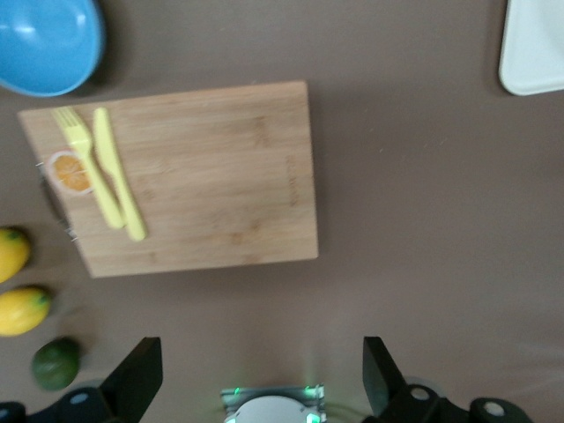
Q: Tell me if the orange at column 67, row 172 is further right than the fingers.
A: Nope
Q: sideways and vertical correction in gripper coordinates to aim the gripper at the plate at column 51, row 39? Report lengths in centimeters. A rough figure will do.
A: 23 centimeters to the left, then 23 centimeters up
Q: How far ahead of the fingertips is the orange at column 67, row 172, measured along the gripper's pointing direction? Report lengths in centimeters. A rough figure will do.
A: 26 centimeters
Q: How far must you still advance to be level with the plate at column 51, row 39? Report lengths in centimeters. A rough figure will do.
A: 21 centimeters
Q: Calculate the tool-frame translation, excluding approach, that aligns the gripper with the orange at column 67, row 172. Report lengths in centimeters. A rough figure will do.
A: 26 centimeters to the left, then 9 centimeters up
